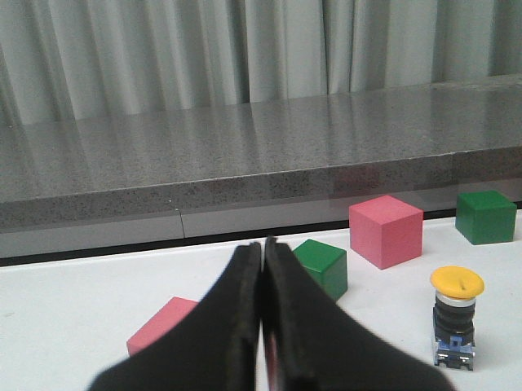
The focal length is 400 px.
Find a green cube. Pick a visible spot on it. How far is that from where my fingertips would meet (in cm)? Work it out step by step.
Where the fingertips would meet: pixel (260, 293), depth ≈ 11.6 cm
Green cube: pixel (323, 261), depth ≈ 40.4 cm
Ahead = object depth − fingertip depth = 40.4 − 11.6 = 28.8 cm
Right of the fingertips ≈ 6.3 cm
Down from the fingertips ≈ 4.9 cm
Total distance = √(ahead² + right² + down²) = √(28.8² + 6.3² + 4.9²) = 29.9 cm
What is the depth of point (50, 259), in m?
0.56
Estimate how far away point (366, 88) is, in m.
1.13
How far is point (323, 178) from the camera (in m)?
0.53
